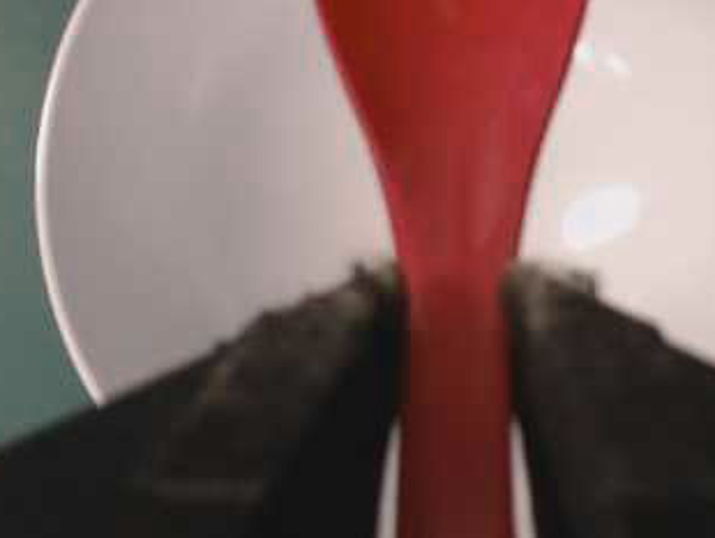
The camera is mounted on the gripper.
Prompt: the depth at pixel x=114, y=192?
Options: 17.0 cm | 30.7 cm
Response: 30.7 cm

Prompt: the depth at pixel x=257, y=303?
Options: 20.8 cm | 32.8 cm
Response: 32.8 cm

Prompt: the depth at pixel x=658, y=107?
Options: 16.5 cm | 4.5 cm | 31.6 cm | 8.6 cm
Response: 31.6 cm

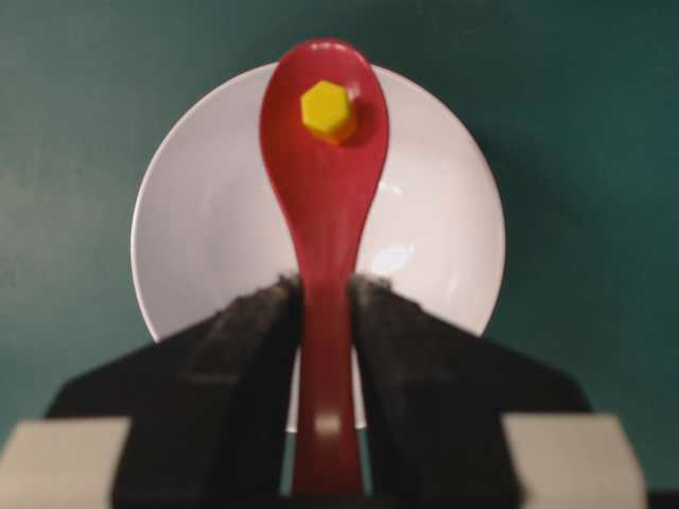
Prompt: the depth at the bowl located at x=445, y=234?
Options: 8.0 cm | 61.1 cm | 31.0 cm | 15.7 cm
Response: 31.0 cm

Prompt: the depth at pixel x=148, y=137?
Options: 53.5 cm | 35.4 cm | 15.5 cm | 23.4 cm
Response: 35.4 cm

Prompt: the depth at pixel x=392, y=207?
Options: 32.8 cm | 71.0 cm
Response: 32.8 cm

